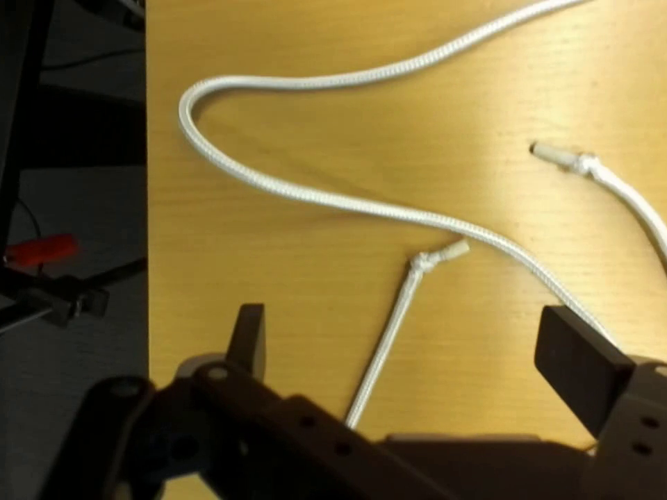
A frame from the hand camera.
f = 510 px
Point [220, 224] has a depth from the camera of 28.6 cm.
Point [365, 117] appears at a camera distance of 26.1 cm.
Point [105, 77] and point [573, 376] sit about 131.9 cm from each other.
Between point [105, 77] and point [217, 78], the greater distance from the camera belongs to point [105, 77].
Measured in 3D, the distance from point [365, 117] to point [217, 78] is 7.9 cm.
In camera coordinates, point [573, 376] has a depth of 14.3 cm.
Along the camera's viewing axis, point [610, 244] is 25.3 cm out.
